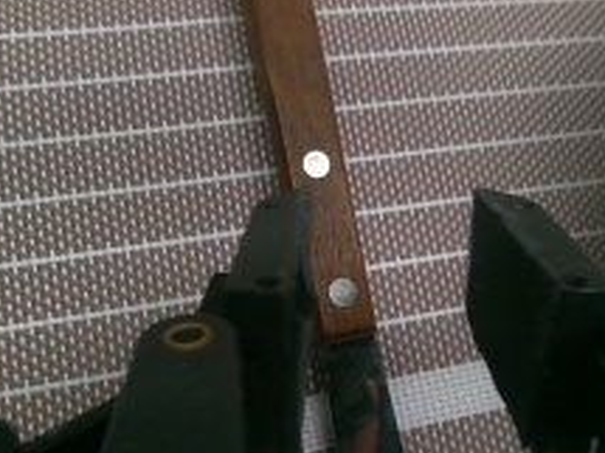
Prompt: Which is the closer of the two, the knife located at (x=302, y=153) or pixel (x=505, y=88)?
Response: the knife located at (x=302, y=153)

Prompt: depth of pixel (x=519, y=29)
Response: 16.2 cm

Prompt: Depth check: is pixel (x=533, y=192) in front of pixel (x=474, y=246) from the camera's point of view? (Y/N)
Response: N

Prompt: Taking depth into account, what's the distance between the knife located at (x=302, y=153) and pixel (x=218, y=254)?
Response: 2.9 cm

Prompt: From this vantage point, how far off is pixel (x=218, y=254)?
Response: 13.8 cm

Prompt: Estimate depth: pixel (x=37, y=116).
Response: 14.1 cm

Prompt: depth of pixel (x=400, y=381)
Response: 13.7 cm

